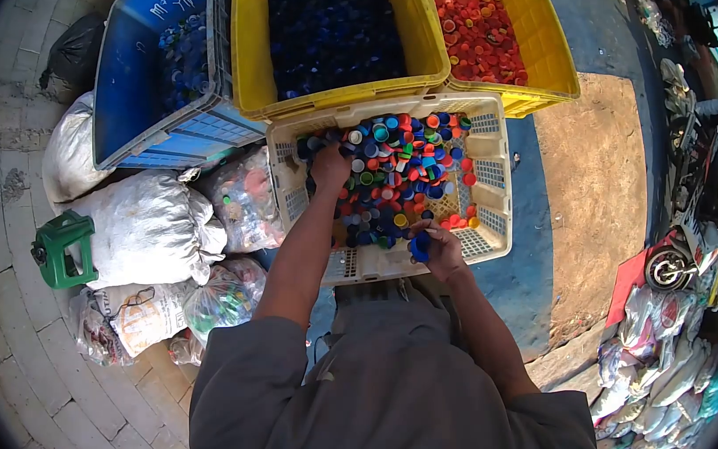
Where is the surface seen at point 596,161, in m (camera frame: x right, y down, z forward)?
(1.619, -0.402, 1.274)

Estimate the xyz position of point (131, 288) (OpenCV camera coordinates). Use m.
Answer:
(-0.979, 0.293, 0.834)

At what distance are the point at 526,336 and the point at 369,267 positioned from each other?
4.979 ft

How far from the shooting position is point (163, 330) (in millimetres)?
1010

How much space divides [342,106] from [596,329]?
240.7 centimetres

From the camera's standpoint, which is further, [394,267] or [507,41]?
[507,41]

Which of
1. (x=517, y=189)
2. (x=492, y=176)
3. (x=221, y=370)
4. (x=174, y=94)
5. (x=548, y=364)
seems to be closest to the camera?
(x=221, y=370)

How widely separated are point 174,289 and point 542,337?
2261 mm

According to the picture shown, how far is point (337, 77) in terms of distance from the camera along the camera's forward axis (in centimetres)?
65.1

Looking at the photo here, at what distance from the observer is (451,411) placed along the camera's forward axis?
20.8cm

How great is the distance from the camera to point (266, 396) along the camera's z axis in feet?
0.631

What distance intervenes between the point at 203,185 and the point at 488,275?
151.3cm

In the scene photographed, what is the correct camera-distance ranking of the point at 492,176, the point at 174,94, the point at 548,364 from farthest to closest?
the point at 548,364
the point at 174,94
the point at 492,176

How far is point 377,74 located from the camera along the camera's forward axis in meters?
0.664

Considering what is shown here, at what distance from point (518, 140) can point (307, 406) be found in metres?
1.540

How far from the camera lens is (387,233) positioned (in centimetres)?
66.3

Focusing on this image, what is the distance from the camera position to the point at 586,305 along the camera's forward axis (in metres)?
1.401

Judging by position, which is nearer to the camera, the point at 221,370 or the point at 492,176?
the point at 221,370

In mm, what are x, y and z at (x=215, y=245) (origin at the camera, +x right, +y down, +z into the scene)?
(-596, 91, 1015)

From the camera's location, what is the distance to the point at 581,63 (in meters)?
1.201

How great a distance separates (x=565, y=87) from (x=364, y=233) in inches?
28.75

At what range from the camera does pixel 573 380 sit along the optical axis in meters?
1.563

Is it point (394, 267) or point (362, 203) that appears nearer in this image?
point (394, 267)
